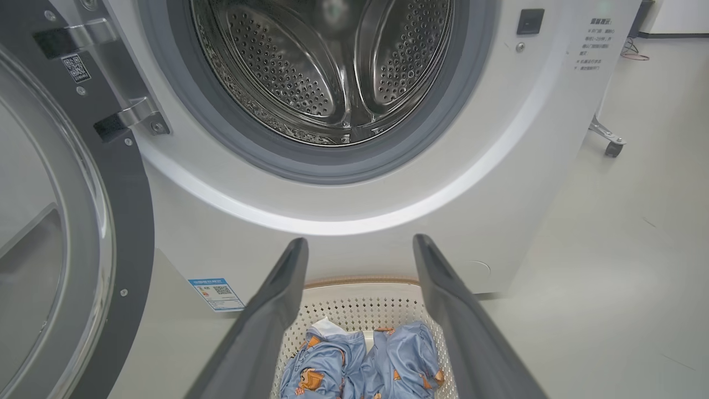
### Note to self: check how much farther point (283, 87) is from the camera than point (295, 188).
Roughly 5.8 inches.

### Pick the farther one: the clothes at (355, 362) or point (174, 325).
Point (174, 325).

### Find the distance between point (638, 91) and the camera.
Roughly 52.1 inches.

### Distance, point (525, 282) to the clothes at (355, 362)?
Roughly 15.5 inches.

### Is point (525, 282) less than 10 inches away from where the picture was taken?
No.

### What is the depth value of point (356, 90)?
Roughly 23.6 inches.

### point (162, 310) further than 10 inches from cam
Yes.

